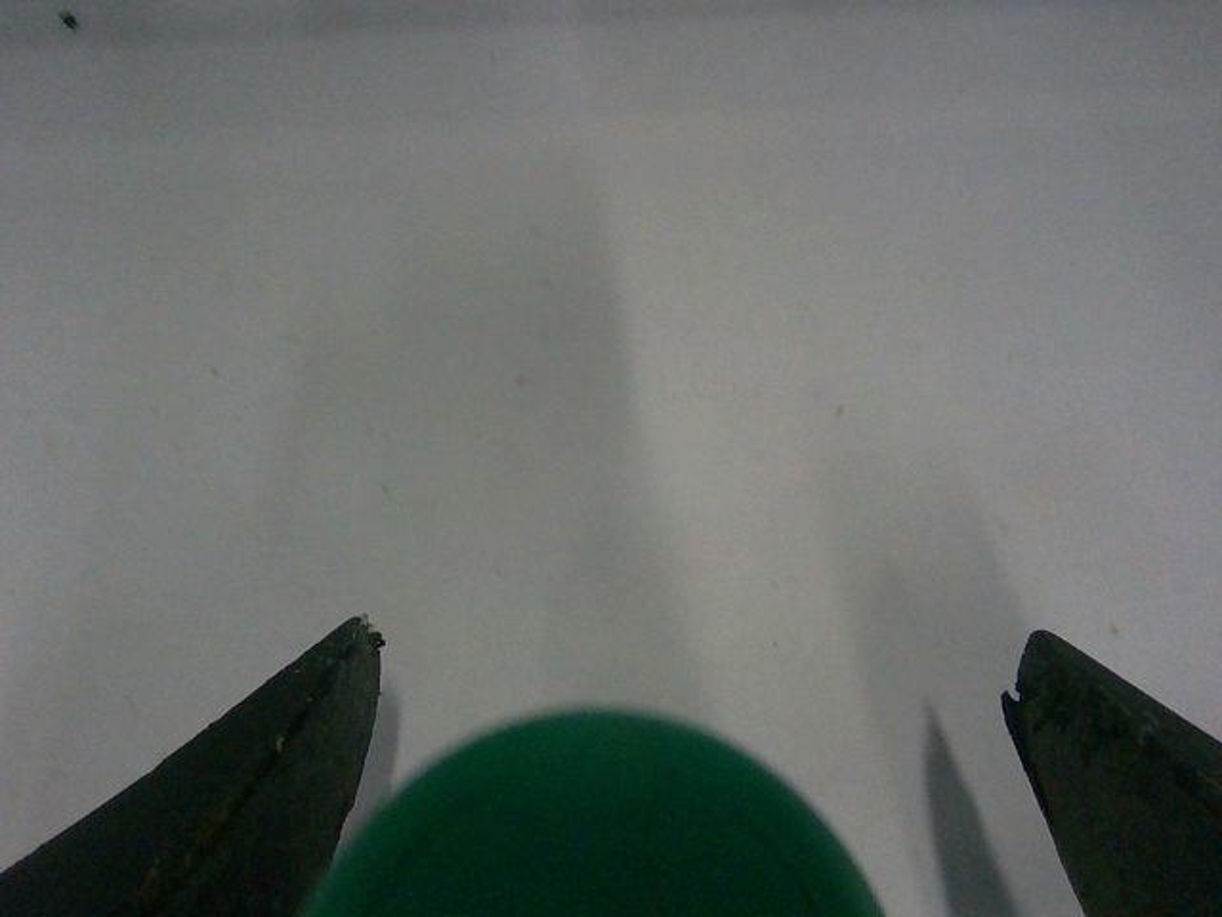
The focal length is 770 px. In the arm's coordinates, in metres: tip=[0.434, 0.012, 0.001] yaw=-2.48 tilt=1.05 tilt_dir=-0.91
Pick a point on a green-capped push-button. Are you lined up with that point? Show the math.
Green-capped push-button: pixel (596, 820)
Going straight down, the gripper lands at: (682, 703)
Offset right in the picture ≈ -0.011 m
Offset up in the picture ≈ -0.023 m
Picture right, in the arm's axes = (cos(yaw), sin(yaw)) = (cos(-2.48), sin(-2.48)) = (-0.789, -0.614)
Picture up, in the arm's axes = (-sin(yaw), cos(yaw)) = (0.614, -0.789)
Move = offset right × picture right + offset up × picture up = -0.011 × (-0.789, -0.614) + (-0.023) × (0.614, -0.789) = (-0.005, 0.025) m
New position = tip + move = (0.434, 0.012) + (-0.005, 0.025) = (0.429, 0.037) m
Length of the move = √((-0.005)² + 0.025²) = 0.025 m
Lined up (within 0.02 m)? 0.025 ≥ 0.02, so no
